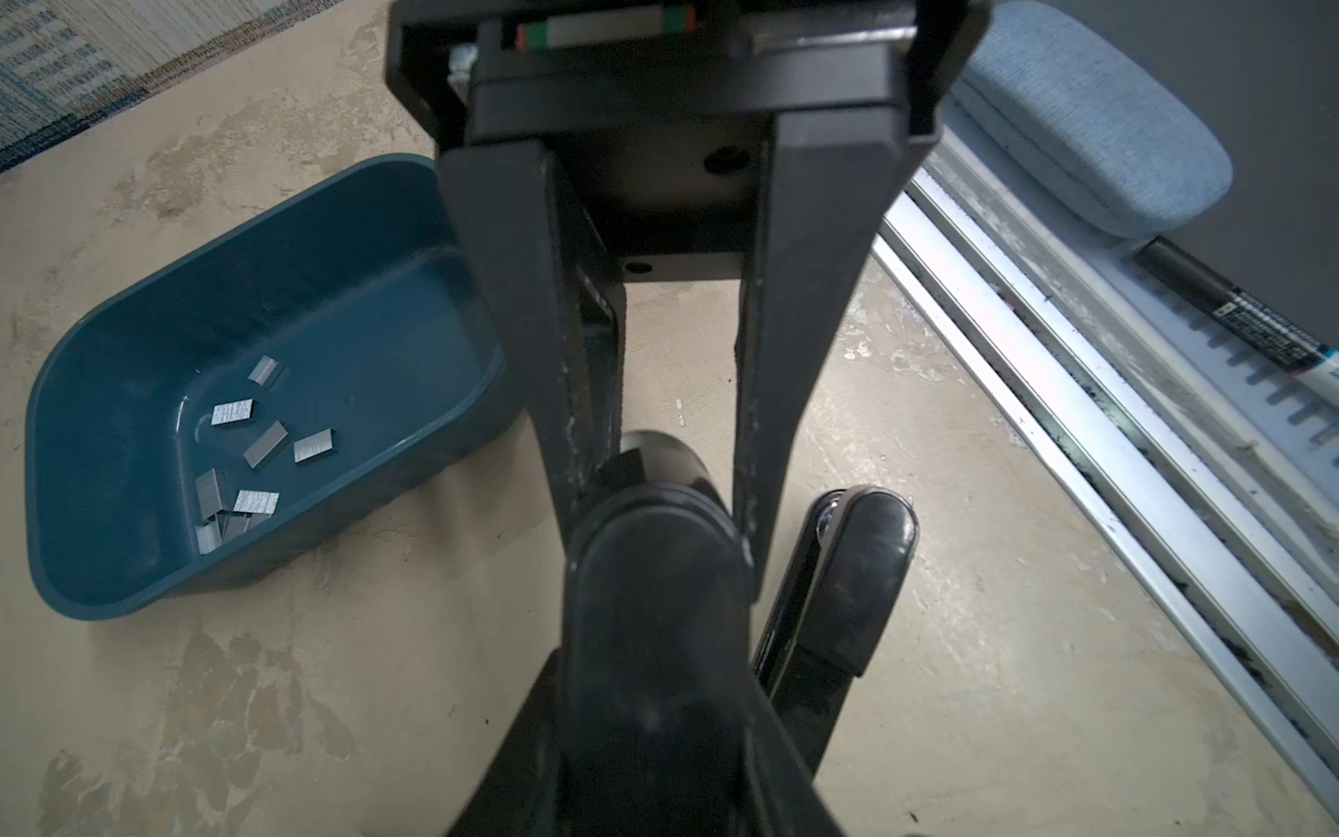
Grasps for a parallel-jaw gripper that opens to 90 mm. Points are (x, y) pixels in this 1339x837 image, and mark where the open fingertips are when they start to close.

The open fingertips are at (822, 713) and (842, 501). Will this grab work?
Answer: No

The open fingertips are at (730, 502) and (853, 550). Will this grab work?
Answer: No

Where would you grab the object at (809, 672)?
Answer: [[773, 573], [890, 638]]

